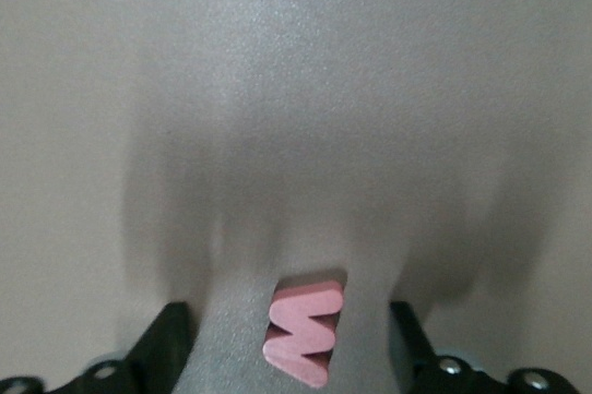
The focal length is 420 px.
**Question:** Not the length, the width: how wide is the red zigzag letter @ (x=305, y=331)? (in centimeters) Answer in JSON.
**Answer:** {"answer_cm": 2.0}

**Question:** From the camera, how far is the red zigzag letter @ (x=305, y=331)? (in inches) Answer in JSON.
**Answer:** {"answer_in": 5.6}

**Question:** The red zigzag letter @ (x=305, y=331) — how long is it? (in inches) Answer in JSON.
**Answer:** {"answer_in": 1.2}

